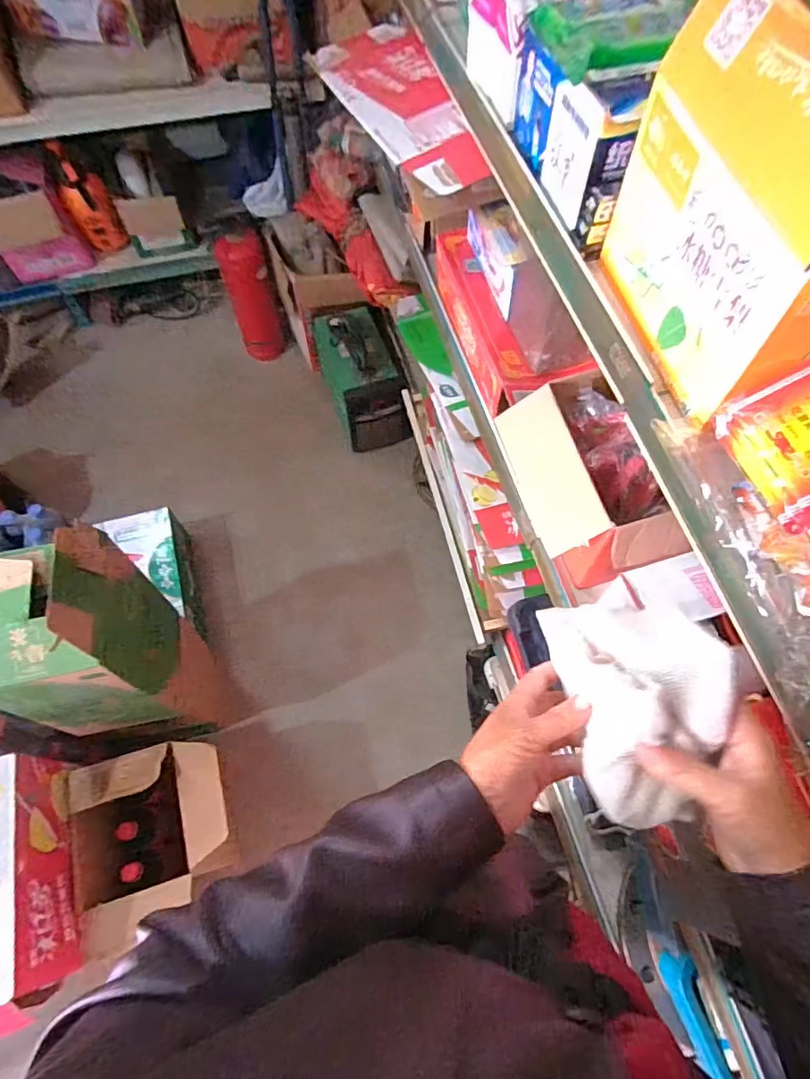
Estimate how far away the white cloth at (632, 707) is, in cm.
33.5
